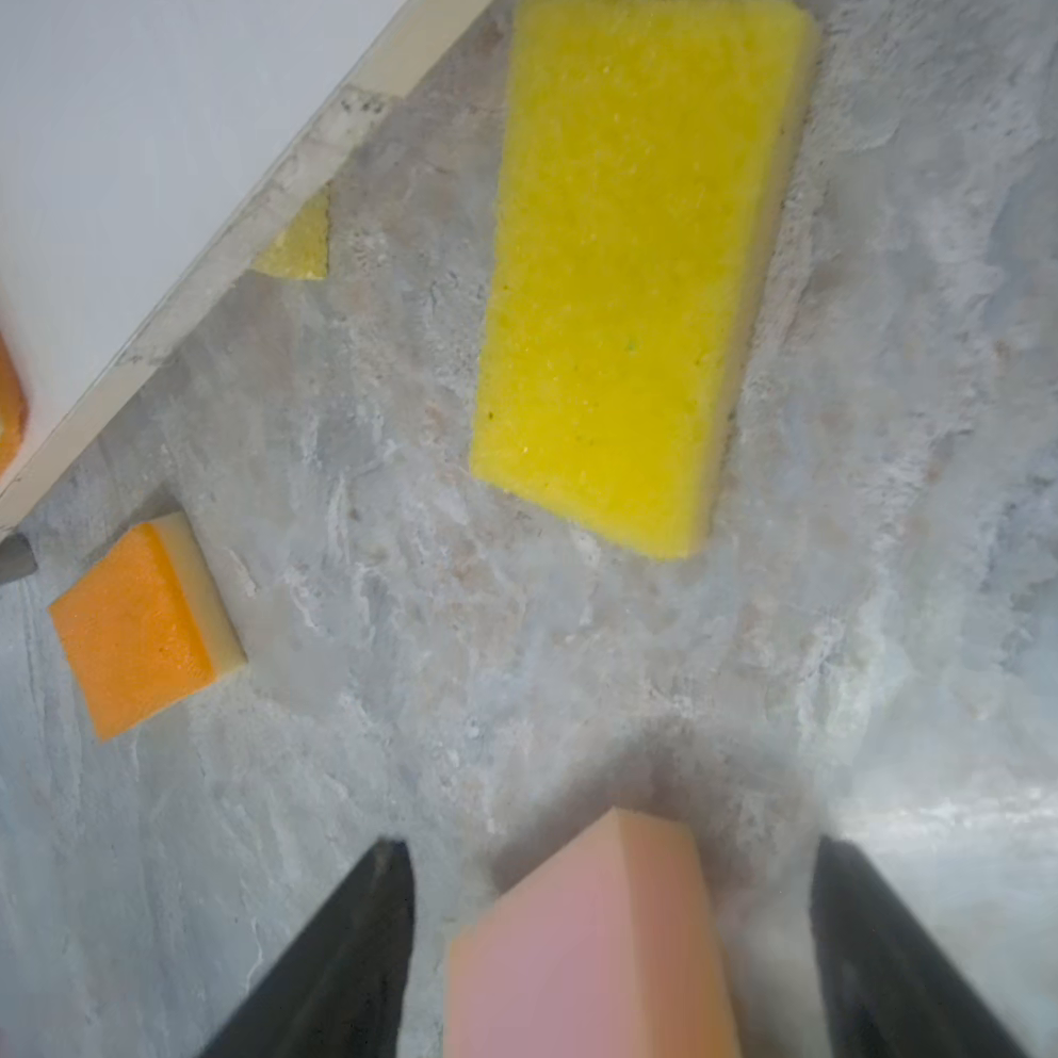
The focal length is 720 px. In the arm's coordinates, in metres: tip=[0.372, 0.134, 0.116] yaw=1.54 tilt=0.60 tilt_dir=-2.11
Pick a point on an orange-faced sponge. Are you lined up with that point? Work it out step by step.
Orange-faced sponge: pixel (143, 621)
Spot straight below the gripper: (812, 617)
Gap right in the picture ≈ -0.282 m
Gap up in the picture ≈ -0.051 m
Picture right, in the arm's axes = (cos(yaw), sin(yaw)) = (cos(1.54), sin(1.54)) = (0.031, 1.000)
Picture up, in the arm's axes = (-sin(yaw), cos(yaw)) = (-1.000, 0.031)
Move = gap right · picture right + gap up · picture up = -0.282 · (0.031, 1.000) + (-0.051) · (-1.000, 0.031) = (0.042, -0.284) m
Target = tip + move = (0.372, 0.134) + (0.042, -0.284) = (0.414, -0.150) m
Length of the move = √(0.042² + (-0.284)²) = 0.287 m
Lined up (within 0.02 m)? 0.287 ≥ 0.02, so no
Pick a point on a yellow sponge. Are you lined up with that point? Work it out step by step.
Yellow sponge: pixel (654, 88)
Spot straight below the gripper: (812, 617)
Gap right in the picture ≈ -0.034 m
Gap up in the picture ≈ 0.115 m
Picture right, in the arm's axes = (cos(yaw), sin(yaw)) = (cos(1.54), sin(1.54)) = (0.031, 1.000)
Picture up, in the arm's axes = (-sin(yaw), cos(yaw)) = (-1.000, 0.031)
Move = gap right · picture right + gap up · picture up = -0.034 · (0.031, 1.000) + 0.115 · (-1.000, 0.031) = (-0.116, -0.030) m
Target = tip + move = (0.372, 0.134) + (-0.116, -0.030) = (0.256, 0.104) m
Length of the move = √((-0.116)² + (-0.030)²) = 0.120 m
Lined up (within 0.02 m)? 0.120 ≥ 0.02, so no
